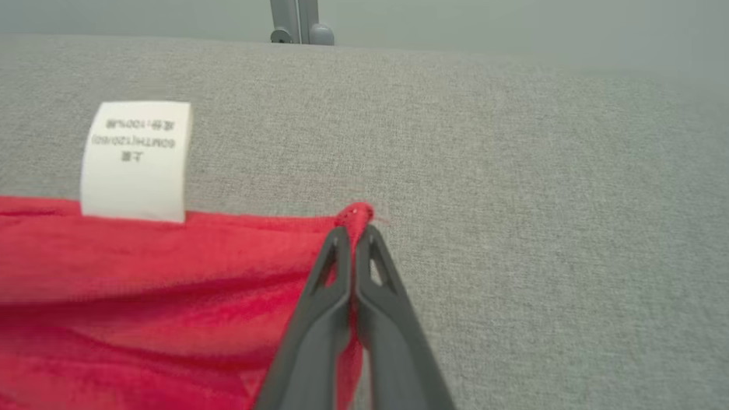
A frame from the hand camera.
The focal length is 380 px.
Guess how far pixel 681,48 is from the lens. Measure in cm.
That's 58.4 cm.
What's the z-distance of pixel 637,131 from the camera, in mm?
258 mm from the camera.
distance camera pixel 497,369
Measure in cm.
Depth: 14.8 cm.
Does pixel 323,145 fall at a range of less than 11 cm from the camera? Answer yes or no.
no
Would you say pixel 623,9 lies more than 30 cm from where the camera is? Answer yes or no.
yes
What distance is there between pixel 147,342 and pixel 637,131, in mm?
The distance is about 301 mm.
